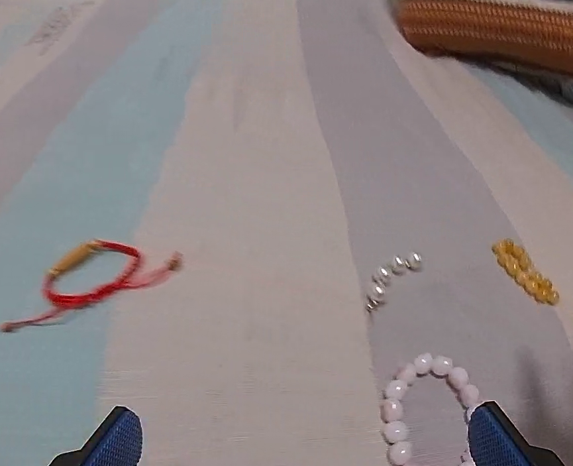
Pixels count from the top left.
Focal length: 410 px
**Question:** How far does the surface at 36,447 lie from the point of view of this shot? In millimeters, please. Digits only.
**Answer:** 161

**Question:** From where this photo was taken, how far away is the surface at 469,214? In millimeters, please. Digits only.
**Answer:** 314

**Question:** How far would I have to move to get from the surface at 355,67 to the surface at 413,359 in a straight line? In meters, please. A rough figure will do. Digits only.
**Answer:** 0.46

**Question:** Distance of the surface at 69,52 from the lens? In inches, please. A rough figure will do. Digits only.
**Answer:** 24

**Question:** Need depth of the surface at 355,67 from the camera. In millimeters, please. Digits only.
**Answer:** 553

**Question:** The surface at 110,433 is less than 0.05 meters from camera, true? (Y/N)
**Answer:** N

